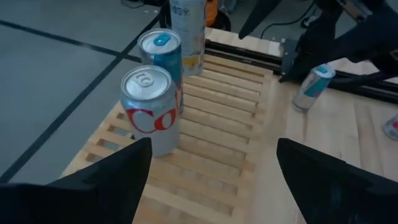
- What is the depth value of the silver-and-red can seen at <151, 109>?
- It's 21 centimetres away.
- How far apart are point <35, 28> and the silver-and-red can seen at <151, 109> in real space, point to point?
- 298 centimetres
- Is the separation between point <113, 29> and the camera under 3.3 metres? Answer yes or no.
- yes
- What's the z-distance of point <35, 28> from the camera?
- Estimated at 232 centimetres.
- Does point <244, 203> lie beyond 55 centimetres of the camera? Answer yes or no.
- no
